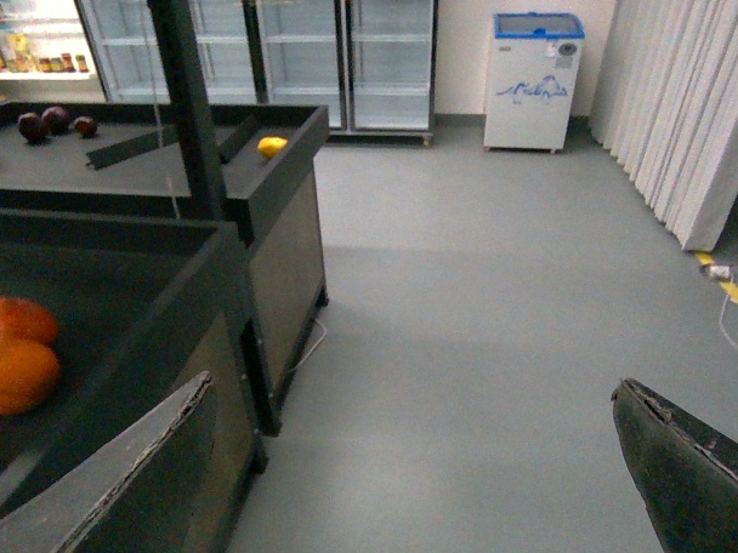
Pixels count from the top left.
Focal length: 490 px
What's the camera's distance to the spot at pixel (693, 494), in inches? 3.0
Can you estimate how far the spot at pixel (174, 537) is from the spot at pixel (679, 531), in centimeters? 8.7
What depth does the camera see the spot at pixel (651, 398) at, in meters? 0.088
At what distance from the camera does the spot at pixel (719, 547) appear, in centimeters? 7.2
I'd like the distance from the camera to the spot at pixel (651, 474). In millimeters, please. 87
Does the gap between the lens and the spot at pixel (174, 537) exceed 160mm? No.
